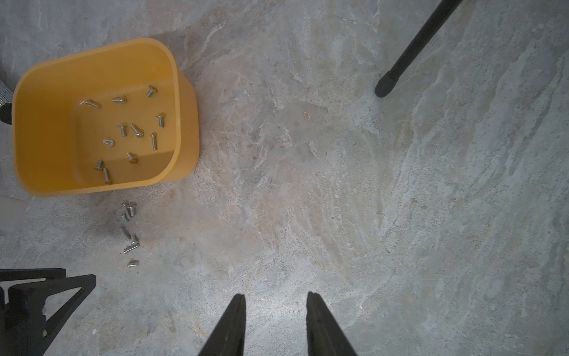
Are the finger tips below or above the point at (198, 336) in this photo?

above

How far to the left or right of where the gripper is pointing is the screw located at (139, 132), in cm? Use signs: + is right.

-21.2

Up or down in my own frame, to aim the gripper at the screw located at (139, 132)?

up

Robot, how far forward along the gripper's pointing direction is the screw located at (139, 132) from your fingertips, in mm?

245

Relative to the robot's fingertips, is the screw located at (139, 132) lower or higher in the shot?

higher

